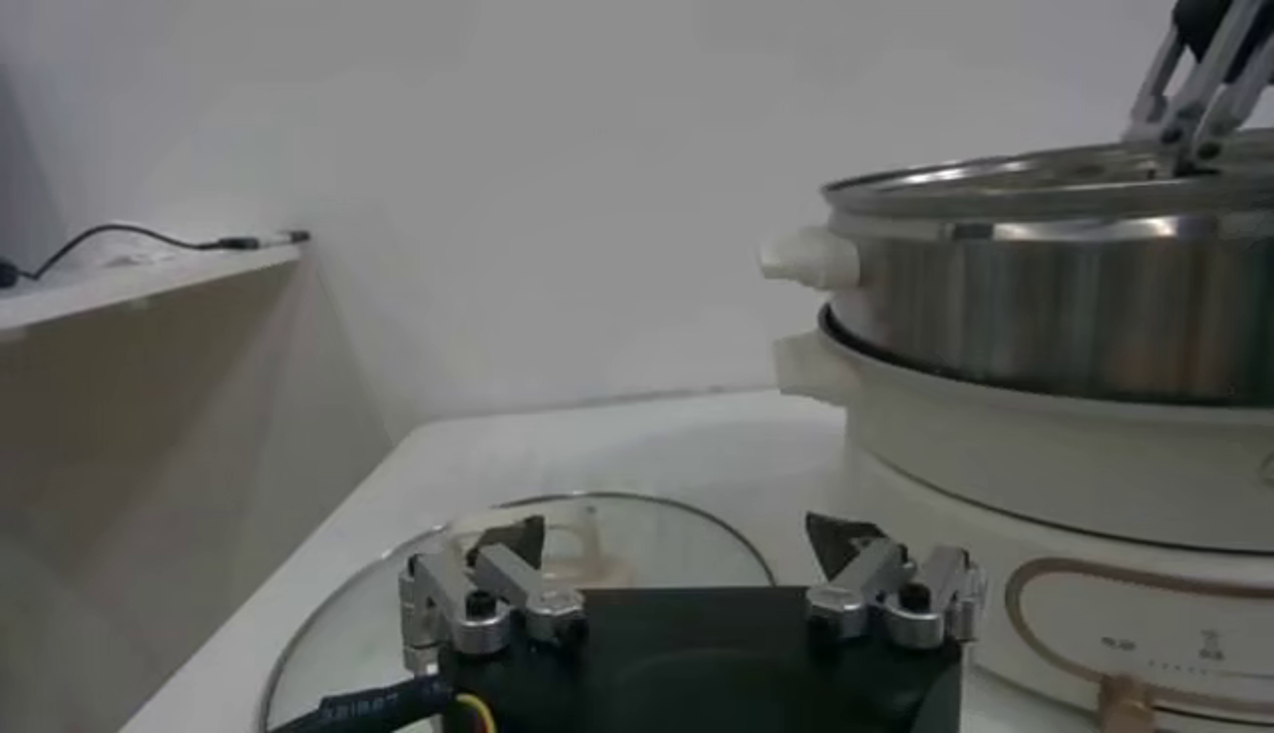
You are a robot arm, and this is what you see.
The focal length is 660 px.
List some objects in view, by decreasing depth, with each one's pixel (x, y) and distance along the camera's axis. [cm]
1. white electric cooker: [1056, 367]; 23.0 cm
2. stainless steel steamer pot: [1087, 273]; 21.4 cm

